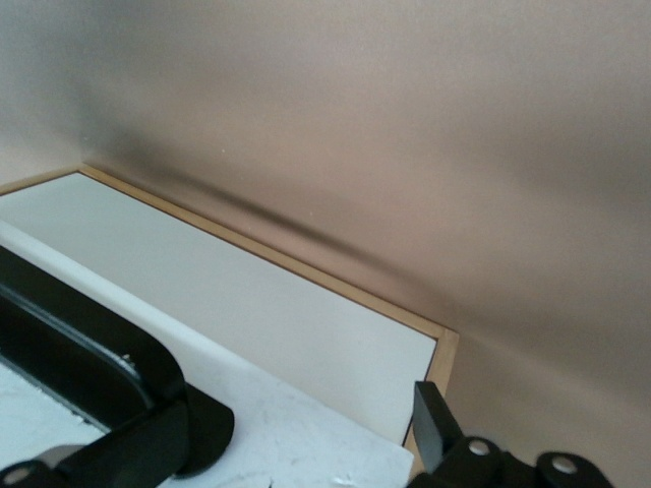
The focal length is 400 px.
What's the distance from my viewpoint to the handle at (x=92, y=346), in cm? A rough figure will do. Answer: 13 centimetres, roughly.
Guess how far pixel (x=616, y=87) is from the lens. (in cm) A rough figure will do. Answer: About 16 centimetres from the camera.
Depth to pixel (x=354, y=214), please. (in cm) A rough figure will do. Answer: Maybe 25 centimetres.
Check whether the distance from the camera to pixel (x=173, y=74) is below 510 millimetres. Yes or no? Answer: Yes.
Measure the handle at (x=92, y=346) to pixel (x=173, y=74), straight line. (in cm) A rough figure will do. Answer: About 19 centimetres, straight-line.
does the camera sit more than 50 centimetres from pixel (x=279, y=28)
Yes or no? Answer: No.
